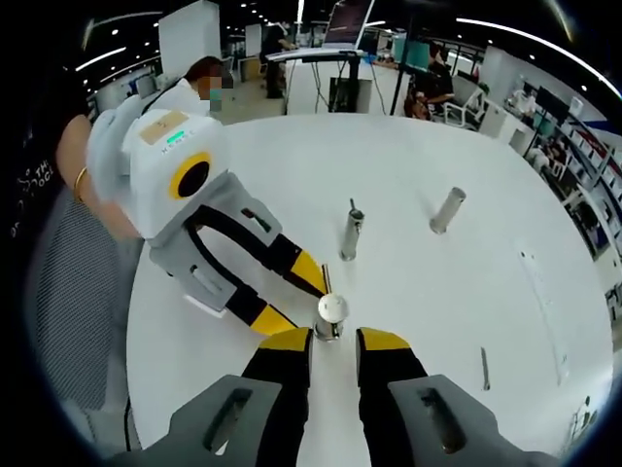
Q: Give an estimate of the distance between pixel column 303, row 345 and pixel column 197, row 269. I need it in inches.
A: Around 3.3 inches.
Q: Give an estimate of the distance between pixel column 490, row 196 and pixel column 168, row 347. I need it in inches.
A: Around 21.8 inches.
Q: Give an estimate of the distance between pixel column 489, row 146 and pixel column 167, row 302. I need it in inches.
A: Around 35.1 inches.
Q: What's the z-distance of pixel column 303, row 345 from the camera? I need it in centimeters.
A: Around 8.6 centimeters.
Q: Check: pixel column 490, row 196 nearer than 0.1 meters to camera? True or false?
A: False.
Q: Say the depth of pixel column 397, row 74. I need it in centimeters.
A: Around 140.1 centimeters.
